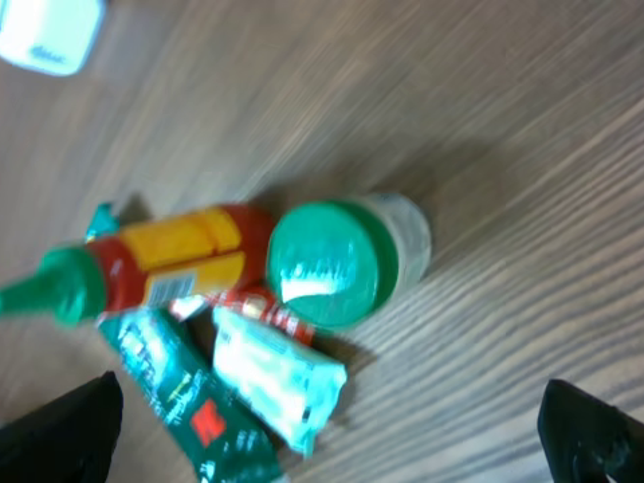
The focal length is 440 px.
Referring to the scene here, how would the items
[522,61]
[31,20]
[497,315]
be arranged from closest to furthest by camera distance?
[522,61]
[497,315]
[31,20]

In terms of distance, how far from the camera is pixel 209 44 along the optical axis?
0.337 metres

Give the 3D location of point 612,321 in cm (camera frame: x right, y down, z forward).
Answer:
(15.3, 4.2, 22.5)

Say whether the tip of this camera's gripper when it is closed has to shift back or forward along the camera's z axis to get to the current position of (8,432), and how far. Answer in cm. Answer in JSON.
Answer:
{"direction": "back", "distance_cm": 2.8}

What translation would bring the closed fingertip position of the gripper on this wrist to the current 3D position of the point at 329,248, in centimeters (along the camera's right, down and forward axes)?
(0.2, -3.1, 11.5)

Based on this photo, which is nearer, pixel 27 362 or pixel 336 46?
pixel 336 46

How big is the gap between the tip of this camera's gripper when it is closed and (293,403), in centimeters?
22.8

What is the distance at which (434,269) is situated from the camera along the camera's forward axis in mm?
271

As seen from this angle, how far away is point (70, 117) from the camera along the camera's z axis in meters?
0.449

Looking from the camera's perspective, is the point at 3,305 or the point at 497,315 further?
the point at 497,315

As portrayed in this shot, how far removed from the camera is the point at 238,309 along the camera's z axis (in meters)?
0.332

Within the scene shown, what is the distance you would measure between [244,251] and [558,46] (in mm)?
214

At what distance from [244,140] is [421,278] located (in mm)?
169

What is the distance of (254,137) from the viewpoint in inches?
12.94

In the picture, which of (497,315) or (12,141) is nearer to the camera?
(497,315)

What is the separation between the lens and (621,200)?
214 mm

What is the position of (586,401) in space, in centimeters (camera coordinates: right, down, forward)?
(4.9, 2.9, 7.8)

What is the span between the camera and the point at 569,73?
21.7cm

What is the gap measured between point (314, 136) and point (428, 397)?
7.58 inches

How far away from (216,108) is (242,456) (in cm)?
28.6

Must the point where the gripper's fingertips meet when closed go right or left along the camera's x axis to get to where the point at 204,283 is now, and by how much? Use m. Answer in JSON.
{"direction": "left", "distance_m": 0.073}

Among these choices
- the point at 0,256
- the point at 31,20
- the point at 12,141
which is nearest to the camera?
the point at 31,20

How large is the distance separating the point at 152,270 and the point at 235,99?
0.523 feet

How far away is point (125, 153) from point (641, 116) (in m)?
0.397

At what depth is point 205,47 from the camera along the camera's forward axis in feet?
1.116

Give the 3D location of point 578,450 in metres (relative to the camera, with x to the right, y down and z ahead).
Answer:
(0.048, 0.039, 0.080)

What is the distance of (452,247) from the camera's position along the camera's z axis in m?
0.262
